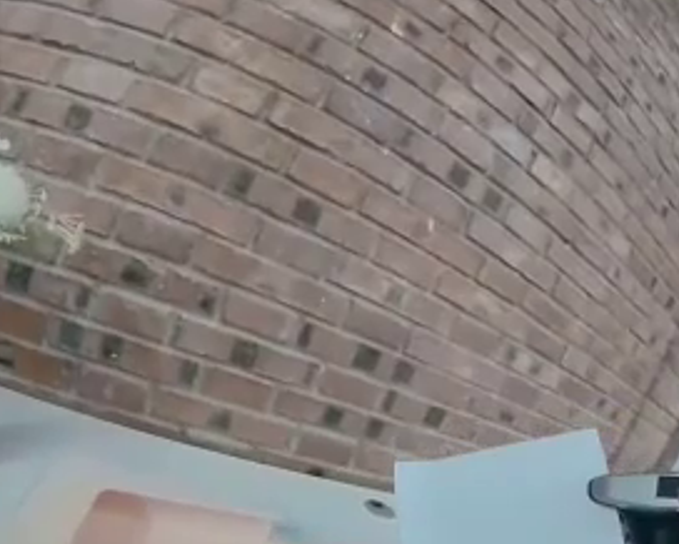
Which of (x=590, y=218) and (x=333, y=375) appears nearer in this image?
(x=333, y=375)

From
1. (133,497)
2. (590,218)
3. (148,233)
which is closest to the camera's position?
(133,497)

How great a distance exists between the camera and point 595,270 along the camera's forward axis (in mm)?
755

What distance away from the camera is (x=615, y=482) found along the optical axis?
225 mm

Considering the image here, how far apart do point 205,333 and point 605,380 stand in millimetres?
919

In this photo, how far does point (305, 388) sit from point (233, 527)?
0.28m

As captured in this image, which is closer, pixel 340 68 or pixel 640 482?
pixel 640 482

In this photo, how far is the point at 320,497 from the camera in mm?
542

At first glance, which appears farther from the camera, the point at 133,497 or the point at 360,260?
the point at 360,260

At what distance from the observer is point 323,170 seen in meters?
0.62

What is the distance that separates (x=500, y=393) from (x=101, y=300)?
2.443 feet

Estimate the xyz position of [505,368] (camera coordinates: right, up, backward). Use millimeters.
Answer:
(341, -186, -712)

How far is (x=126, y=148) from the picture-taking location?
1.836 feet

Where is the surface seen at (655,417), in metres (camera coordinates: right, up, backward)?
(0.982, -0.390, -0.856)

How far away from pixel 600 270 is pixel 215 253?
78.8 centimetres

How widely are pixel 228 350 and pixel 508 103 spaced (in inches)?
26.05

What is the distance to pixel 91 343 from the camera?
1.805 feet

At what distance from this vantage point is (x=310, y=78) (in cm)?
61.2

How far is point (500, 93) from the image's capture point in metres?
0.68

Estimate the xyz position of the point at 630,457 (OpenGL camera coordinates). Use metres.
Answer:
(0.899, -0.522, -0.842)

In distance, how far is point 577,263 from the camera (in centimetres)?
74.2

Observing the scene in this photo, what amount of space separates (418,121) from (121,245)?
1.633 ft

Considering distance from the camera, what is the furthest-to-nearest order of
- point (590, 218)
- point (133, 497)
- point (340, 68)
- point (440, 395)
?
point (590, 218)
point (440, 395)
point (340, 68)
point (133, 497)
